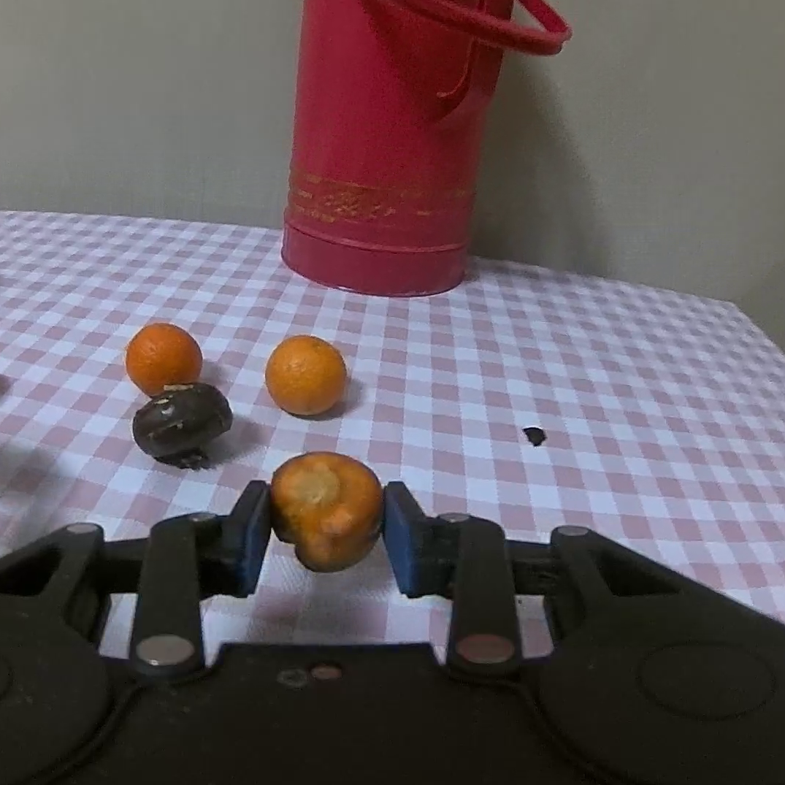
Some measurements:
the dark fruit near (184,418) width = 0.028 metres
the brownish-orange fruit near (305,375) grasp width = 0.037 metres
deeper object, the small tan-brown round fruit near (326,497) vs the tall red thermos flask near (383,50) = the tall red thermos flask
